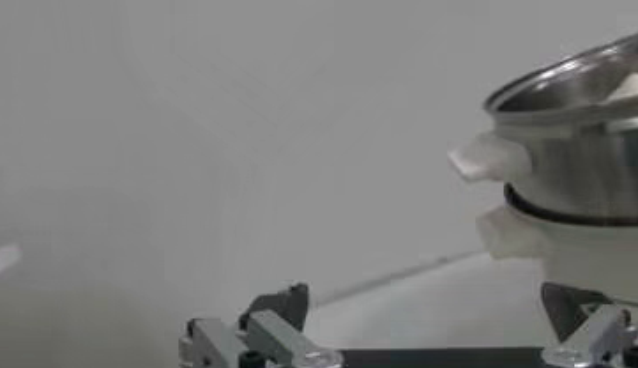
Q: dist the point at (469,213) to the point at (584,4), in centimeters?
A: 29.2 centimeters.
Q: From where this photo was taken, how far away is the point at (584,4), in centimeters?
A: 65.3 centimeters.
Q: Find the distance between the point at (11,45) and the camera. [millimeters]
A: 722 millimeters.
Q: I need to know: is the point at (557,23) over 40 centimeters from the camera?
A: Yes.
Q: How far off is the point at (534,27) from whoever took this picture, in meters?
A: 0.665 meters.
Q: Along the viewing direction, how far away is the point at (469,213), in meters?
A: 0.730 meters.
